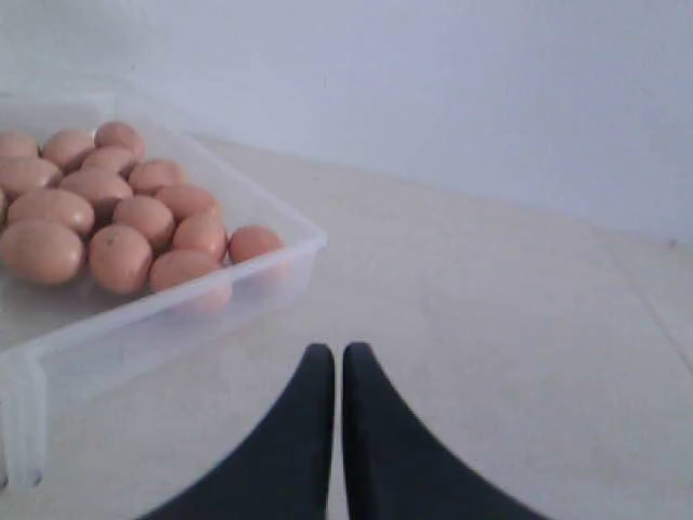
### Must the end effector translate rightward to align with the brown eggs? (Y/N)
N

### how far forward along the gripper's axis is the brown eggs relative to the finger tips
24.2 cm

